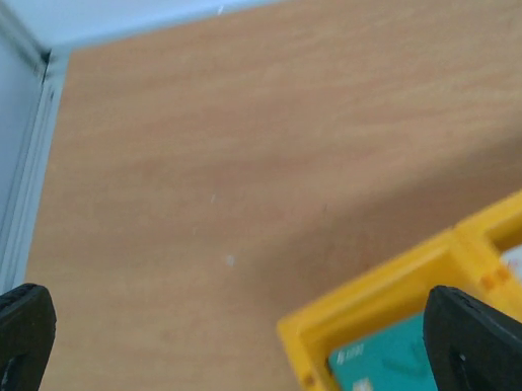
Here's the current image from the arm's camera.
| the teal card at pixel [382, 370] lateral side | Right |
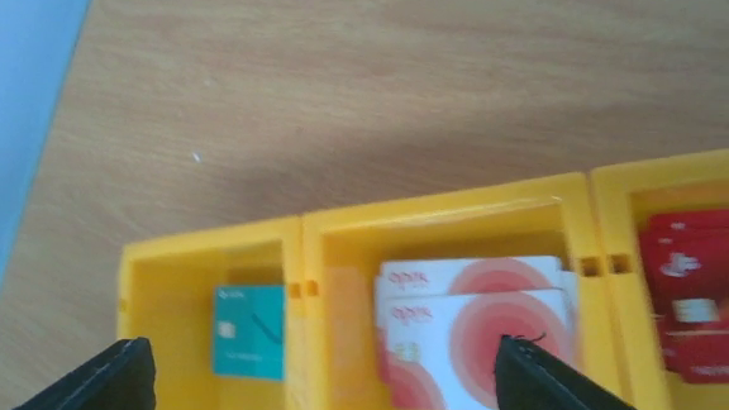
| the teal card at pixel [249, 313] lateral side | Left |
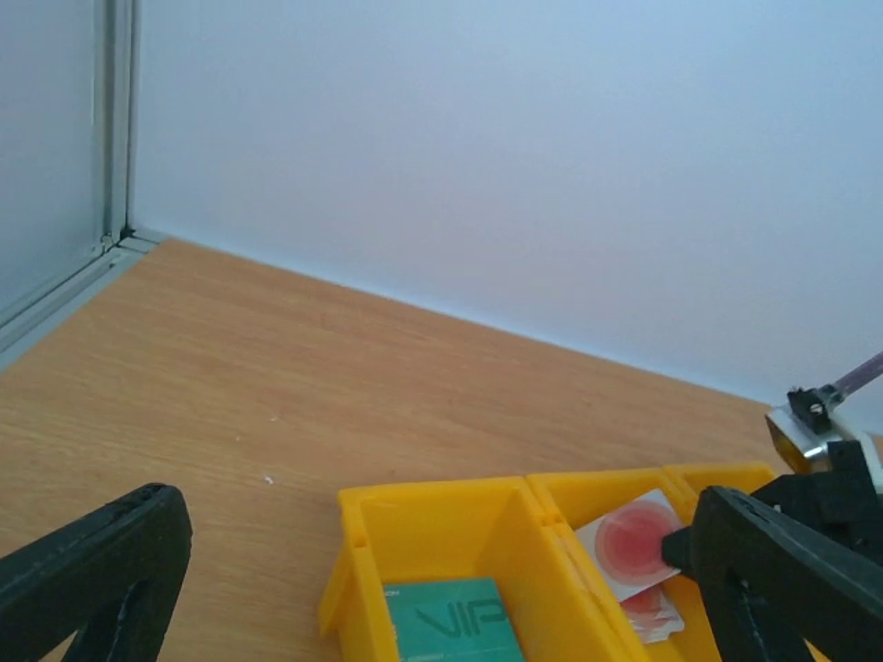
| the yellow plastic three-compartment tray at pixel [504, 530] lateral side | Right |
